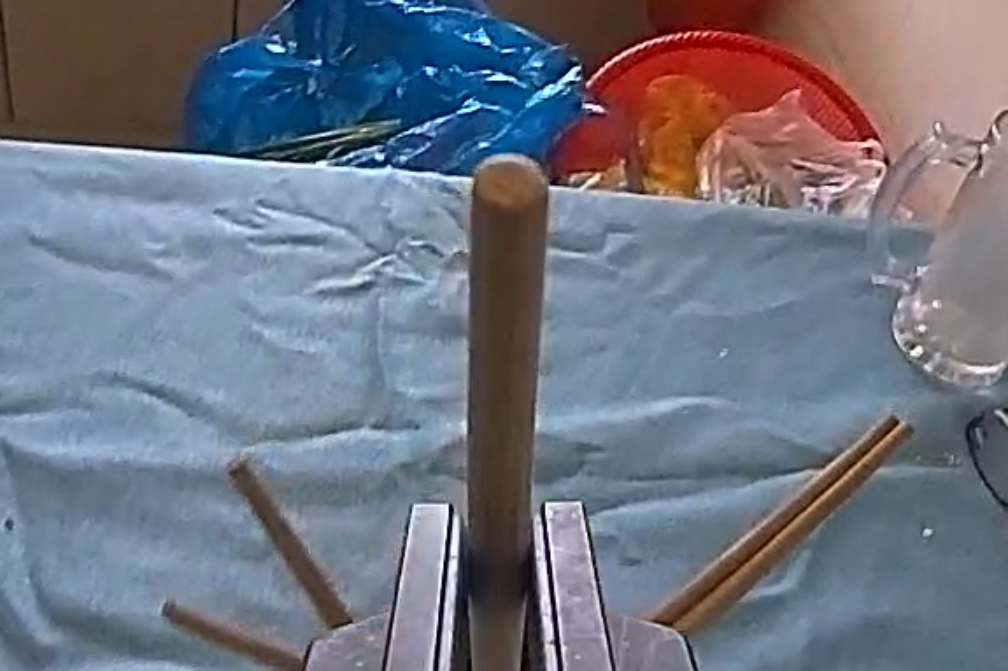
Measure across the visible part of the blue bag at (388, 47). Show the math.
True size ~ 28.5 cm
Edges: (248, 37), (577, 62)
Apparent size = sqrt((577 - 248)**2 + (62 - 37)**2) = 330 px
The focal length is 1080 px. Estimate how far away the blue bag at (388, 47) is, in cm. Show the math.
Distance from the camera = focal length * true size / apparent size = 1080 * 28.5 / 330 = 93.3 cm
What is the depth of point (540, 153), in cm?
83.4
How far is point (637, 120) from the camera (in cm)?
103.3
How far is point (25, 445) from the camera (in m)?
0.450
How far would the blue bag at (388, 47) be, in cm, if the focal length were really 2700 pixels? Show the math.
Distance from the camera = focal length * true size / apparent size = 2700 * 28.5 / 330 = 233.2 cm
